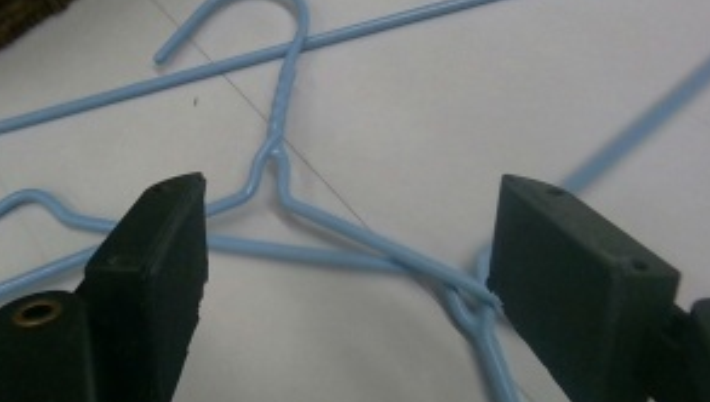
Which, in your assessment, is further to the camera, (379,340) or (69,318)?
(379,340)

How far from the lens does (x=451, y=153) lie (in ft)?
0.603

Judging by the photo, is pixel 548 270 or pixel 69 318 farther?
pixel 548 270

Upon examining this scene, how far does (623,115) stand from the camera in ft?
0.614

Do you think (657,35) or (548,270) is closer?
(548,270)

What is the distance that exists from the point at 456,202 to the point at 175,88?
114 mm

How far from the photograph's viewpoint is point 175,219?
8.2cm

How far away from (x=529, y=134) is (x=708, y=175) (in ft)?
0.180

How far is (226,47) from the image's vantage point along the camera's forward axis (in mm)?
205

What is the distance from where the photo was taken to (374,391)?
154 mm

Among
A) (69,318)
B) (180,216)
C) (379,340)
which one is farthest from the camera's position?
(379,340)

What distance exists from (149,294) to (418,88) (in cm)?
14.7

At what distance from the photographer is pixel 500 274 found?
0.102 meters

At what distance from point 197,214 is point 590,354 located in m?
0.066

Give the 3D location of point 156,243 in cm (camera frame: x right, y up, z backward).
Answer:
(-2.9, -0.6, -7.4)

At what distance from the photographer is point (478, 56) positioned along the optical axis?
0.653 ft

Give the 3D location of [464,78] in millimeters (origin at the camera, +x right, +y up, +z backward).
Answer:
(39, 45, -195)

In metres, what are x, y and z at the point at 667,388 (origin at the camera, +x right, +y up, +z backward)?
(0.040, -0.024, -0.073)

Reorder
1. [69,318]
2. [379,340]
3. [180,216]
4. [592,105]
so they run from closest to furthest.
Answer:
1. [69,318]
2. [180,216]
3. [379,340]
4. [592,105]

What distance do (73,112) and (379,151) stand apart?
120mm

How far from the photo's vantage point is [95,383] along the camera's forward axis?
0.055 meters

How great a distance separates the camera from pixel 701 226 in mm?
171

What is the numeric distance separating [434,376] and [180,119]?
126 millimetres
